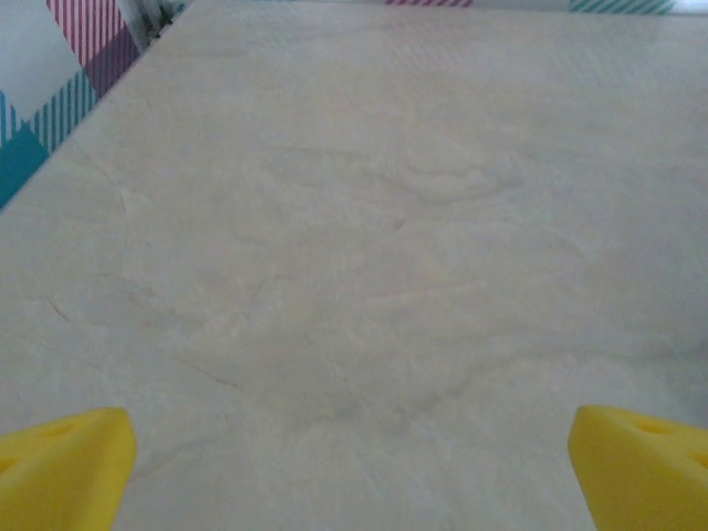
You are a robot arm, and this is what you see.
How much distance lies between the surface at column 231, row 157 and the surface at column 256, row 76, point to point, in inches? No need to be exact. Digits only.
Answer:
4
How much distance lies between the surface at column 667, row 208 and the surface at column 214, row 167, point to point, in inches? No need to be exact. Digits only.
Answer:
11
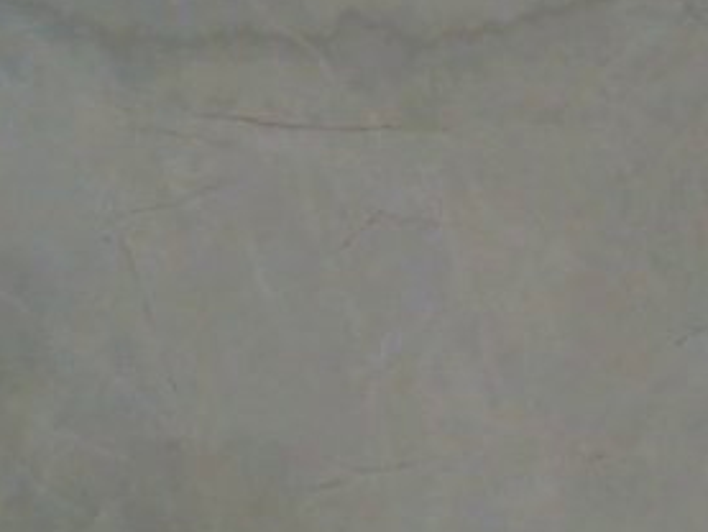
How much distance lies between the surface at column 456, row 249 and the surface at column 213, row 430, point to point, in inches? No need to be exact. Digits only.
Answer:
2
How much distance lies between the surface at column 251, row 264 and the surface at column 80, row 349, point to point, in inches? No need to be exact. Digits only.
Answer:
1
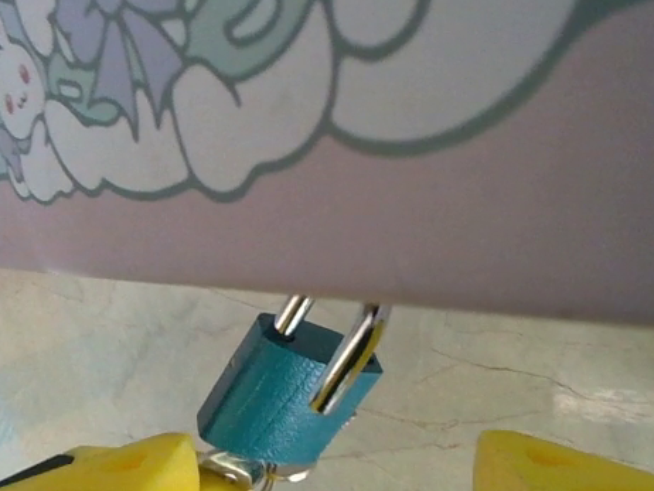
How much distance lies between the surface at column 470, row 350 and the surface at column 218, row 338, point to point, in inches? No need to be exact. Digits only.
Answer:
4
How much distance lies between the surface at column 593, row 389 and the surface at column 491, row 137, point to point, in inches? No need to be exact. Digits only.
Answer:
3
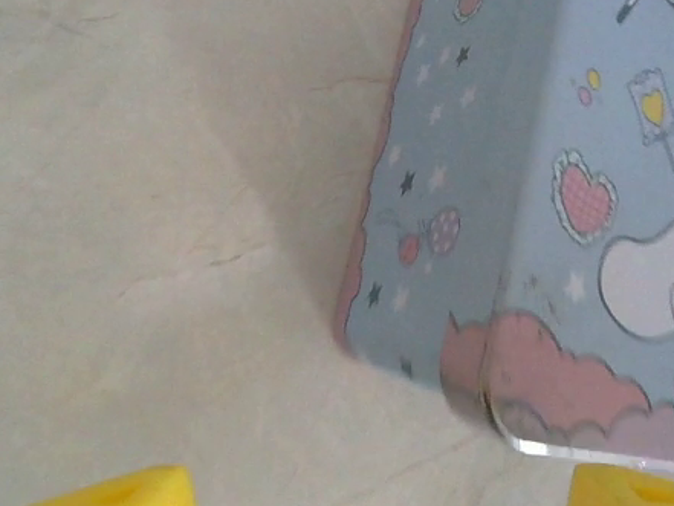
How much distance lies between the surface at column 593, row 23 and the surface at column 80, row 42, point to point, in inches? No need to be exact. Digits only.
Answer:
5
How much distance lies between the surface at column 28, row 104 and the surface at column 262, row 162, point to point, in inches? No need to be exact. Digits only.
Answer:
2
